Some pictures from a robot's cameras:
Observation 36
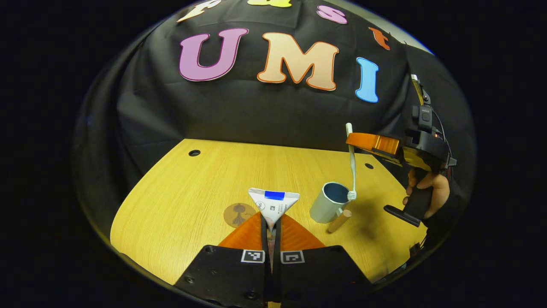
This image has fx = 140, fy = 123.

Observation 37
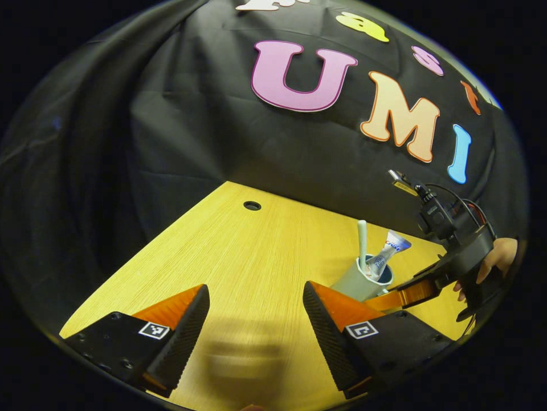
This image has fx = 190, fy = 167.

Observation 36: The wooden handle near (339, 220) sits 22.2 cm from the camera.
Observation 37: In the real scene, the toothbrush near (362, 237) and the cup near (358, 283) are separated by 7.8 cm, point to point.
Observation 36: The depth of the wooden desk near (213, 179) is 39.3 cm.
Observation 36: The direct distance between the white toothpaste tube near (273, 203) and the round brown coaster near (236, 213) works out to 21.3 cm.
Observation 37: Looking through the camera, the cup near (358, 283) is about 22.8 cm away.
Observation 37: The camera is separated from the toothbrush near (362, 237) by 24.1 cm.
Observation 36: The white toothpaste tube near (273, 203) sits 12.9 cm from the camera.
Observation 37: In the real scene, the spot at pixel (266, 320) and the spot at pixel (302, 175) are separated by 49.2 cm, point to point.
